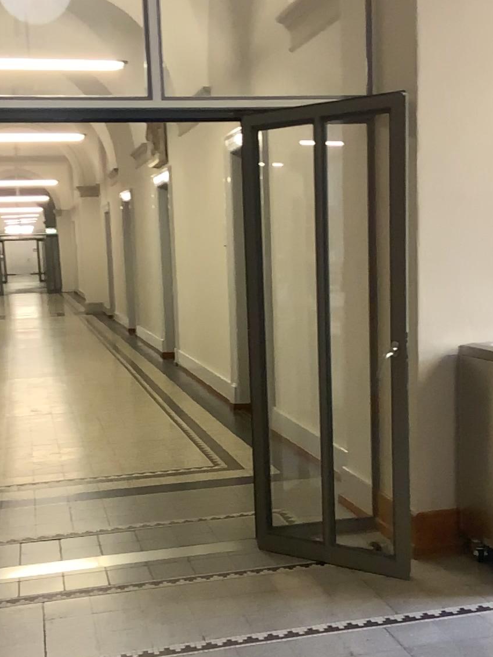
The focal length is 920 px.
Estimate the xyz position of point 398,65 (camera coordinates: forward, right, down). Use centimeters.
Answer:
(435, 70, -121)

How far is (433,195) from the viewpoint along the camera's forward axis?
14.0 ft

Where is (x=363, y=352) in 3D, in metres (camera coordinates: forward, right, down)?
(4.84, 0.61, 0.13)

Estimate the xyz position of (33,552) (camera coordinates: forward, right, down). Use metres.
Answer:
(4.57, -1.07, 1.12)

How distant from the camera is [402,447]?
4.37 metres

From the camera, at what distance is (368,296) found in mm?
4733

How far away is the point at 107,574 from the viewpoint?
4229 mm

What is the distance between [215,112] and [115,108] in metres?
0.46

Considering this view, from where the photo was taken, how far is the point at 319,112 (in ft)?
13.7

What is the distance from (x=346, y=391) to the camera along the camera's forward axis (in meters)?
4.99

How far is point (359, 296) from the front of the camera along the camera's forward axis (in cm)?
487

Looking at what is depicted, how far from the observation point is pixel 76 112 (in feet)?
13.7

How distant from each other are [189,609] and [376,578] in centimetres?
86

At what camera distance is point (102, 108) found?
4.23 m
